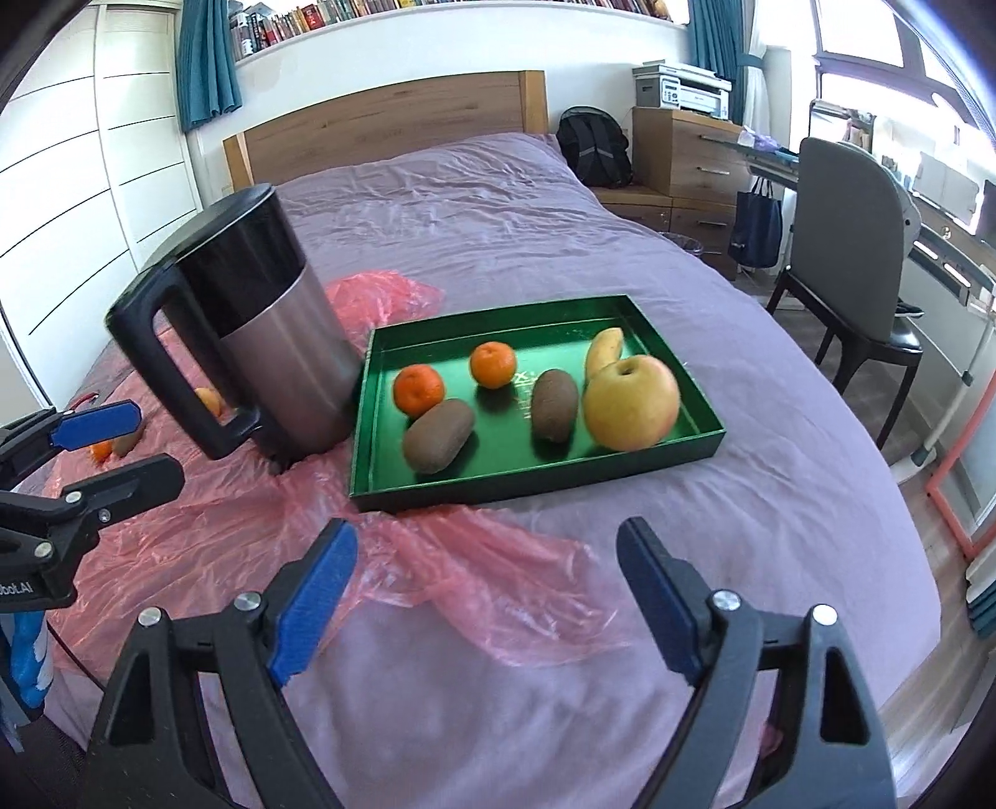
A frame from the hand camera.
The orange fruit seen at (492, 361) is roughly 4.3 cm across.
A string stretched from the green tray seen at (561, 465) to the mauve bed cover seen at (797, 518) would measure 19.2 cm.
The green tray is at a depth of 25.9 cm.
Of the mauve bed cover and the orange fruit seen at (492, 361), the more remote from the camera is the orange fruit.
